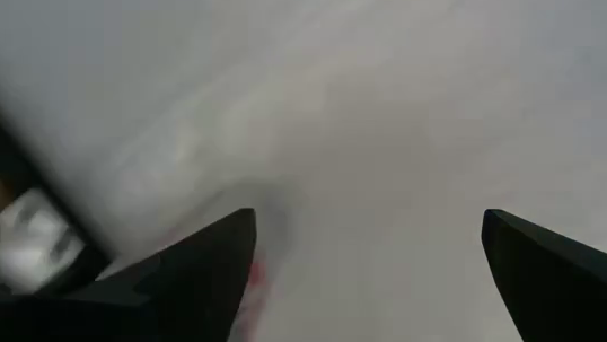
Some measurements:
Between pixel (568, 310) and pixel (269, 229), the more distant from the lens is pixel (269, 229).
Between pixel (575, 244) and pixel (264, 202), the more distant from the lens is pixel (264, 202).
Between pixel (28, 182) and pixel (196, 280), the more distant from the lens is pixel (28, 182).
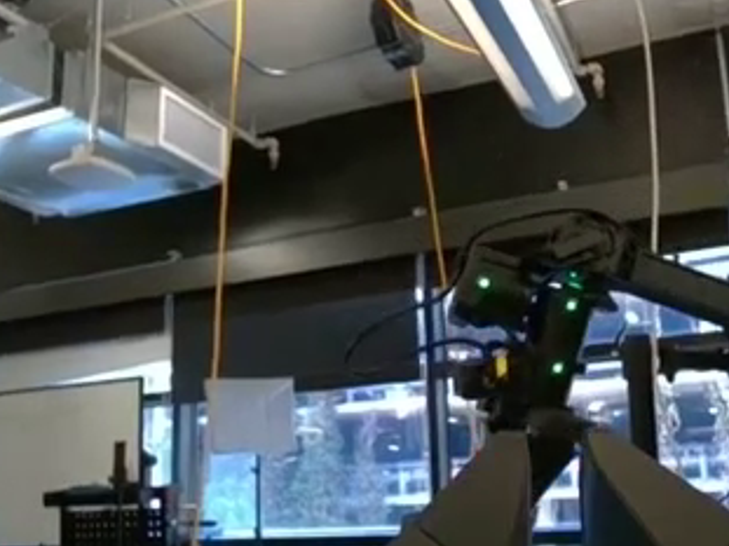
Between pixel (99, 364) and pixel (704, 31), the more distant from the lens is pixel (99, 364).
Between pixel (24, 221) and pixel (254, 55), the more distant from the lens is pixel (24, 221).
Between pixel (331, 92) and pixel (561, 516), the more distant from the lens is pixel (331, 92).
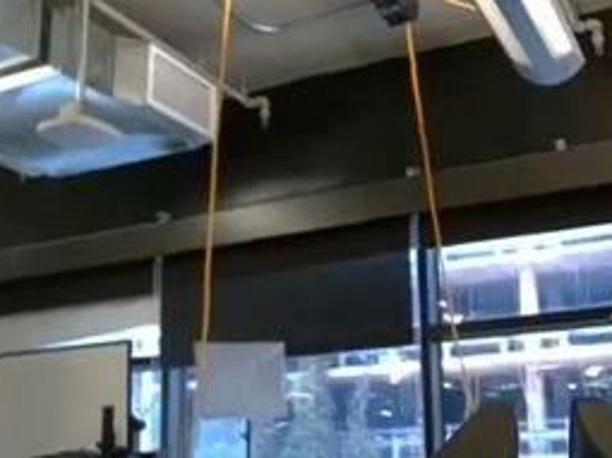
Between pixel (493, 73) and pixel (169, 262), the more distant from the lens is pixel (169, 262).
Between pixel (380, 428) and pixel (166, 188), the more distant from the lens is pixel (166, 188).
